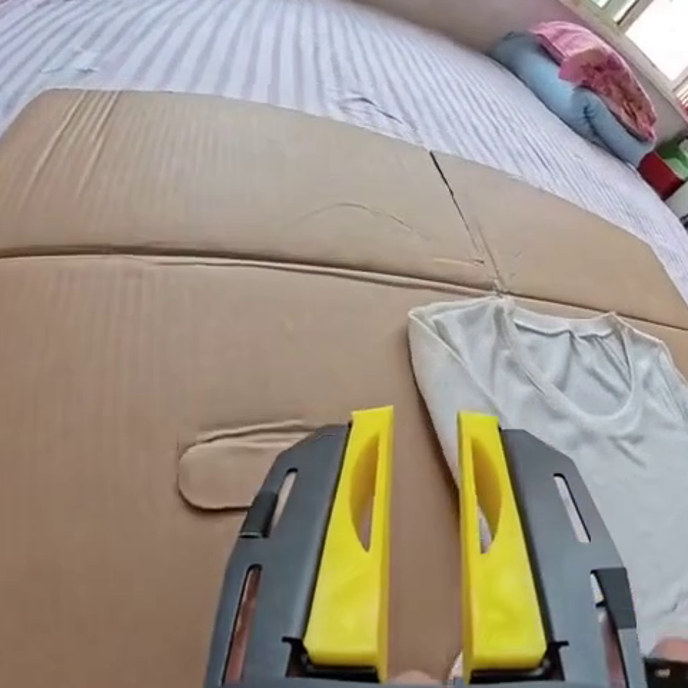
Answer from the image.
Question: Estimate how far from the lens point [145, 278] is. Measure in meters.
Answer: About 0.315 m.

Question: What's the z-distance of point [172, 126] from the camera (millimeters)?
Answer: About 434 mm.

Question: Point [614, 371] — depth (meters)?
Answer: About 0.482 m.

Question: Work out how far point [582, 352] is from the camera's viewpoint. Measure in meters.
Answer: About 0.469 m.

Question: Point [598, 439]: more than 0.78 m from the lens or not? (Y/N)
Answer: N.

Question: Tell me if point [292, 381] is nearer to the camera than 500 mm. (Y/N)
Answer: Y.

